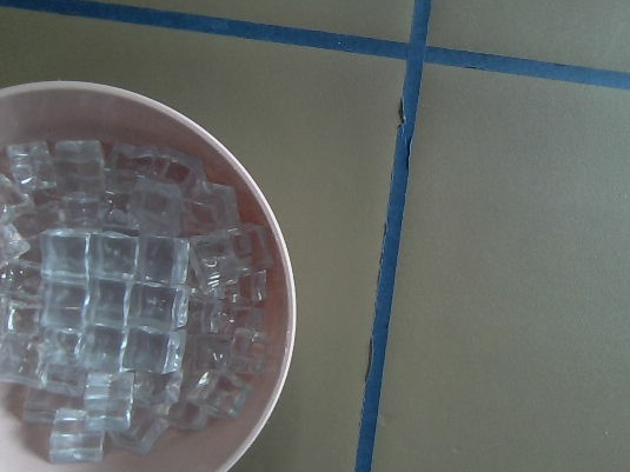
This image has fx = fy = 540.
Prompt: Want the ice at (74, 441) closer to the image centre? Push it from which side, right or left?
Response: left

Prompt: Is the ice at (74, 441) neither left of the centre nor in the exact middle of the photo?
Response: no

